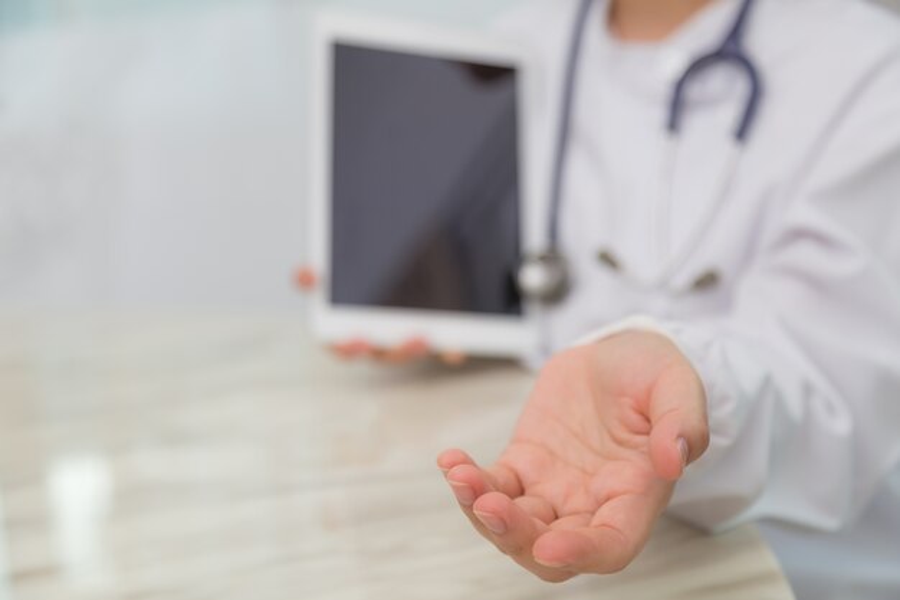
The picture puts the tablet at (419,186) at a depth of 44.0in.
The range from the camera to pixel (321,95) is 44.0in.
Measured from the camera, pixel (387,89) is 44.2in away.
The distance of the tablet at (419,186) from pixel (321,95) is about 3.8in.
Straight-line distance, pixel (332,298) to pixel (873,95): 15.7in.
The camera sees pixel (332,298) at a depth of 43.6in.
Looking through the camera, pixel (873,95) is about 38.5in away.
